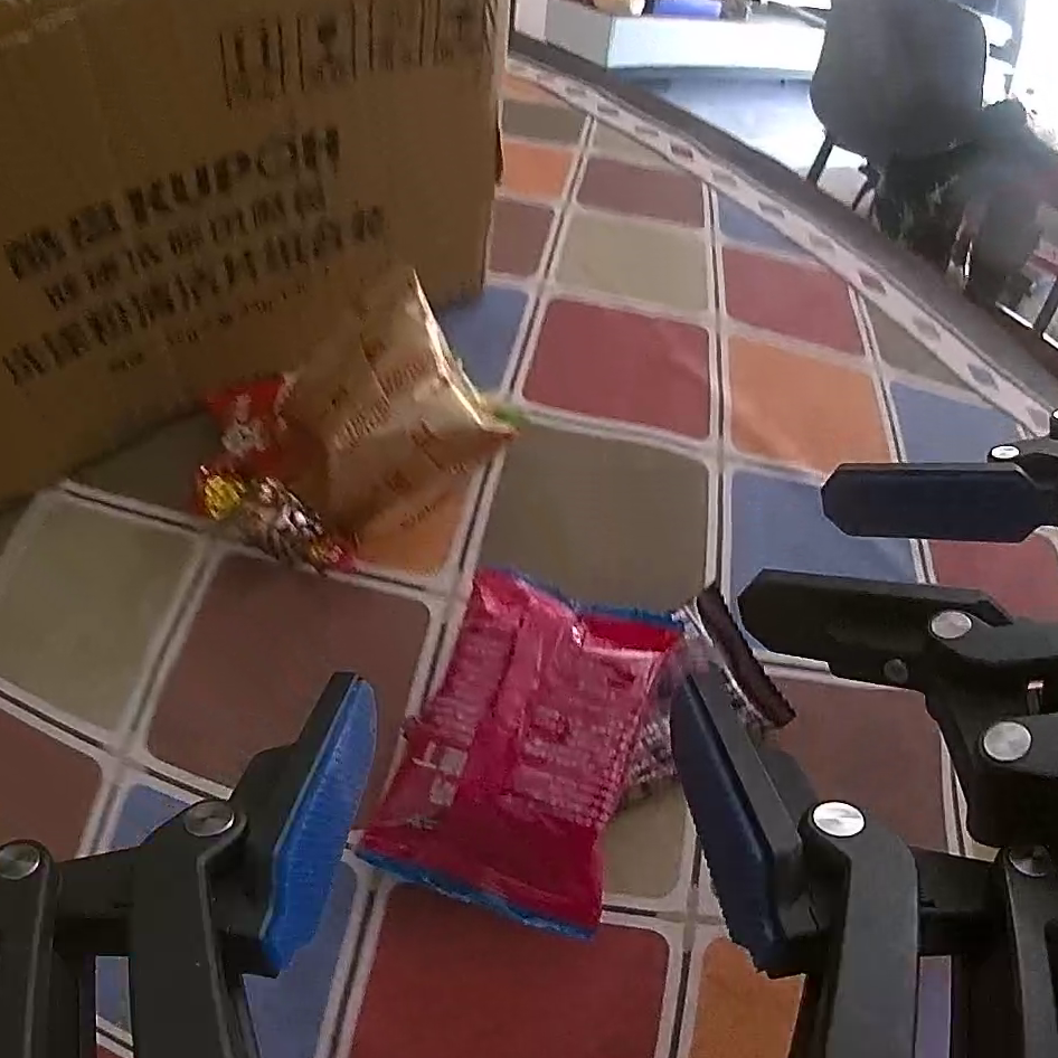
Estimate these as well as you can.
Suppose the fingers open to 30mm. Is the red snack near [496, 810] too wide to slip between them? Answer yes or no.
Yes.
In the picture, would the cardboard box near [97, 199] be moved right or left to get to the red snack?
Right.
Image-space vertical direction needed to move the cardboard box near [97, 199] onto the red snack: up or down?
Down.
